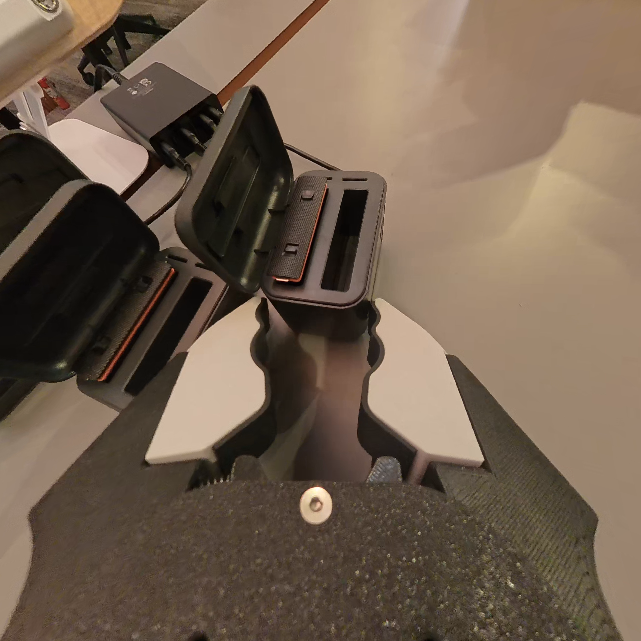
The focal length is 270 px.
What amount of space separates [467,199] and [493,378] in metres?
0.117

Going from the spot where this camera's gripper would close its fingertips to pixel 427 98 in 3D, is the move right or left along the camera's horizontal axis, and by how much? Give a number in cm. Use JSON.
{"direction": "right", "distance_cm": 8.8}

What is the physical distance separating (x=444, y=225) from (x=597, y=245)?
81mm

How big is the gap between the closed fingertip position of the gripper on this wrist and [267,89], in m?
0.247

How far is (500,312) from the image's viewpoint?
147mm

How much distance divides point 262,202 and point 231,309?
0.174 feet

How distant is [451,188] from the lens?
18.3cm

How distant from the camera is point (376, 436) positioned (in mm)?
70

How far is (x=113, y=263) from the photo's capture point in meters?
0.120

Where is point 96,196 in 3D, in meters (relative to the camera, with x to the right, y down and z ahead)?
(-0.084, -0.047, 0.101)

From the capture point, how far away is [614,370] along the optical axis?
0.128 metres

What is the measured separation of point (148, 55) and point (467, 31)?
1.166 ft

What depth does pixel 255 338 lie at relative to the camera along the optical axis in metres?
0.097

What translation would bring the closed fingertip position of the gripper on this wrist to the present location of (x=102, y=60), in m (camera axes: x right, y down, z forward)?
(-1.028, -1.218, 1.125)

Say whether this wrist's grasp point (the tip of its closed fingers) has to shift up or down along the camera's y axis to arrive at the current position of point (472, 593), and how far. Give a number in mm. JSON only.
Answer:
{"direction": "down", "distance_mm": 50}

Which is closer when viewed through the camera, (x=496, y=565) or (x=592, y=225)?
(x=496, y=565)

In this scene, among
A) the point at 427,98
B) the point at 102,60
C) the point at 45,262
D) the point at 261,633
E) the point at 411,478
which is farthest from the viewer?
the point at 102,60

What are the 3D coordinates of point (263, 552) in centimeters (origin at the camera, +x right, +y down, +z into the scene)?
(-0.9, 3.7, 4.3)

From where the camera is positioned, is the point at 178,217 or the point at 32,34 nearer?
the point at 178,217

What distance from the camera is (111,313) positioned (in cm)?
11.9

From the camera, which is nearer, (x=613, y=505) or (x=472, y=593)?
(x=472, y=593)

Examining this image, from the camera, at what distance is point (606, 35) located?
21.4 centimetres

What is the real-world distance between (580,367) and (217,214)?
0.179m

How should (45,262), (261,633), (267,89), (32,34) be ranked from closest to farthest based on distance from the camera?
(261,633) < (45,262) < (32,34) < (267,89)

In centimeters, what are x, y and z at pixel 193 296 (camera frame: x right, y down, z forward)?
(-6.0, -1.1, 12.8)

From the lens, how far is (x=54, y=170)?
0.444 feet

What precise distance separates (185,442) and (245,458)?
0.051 ft
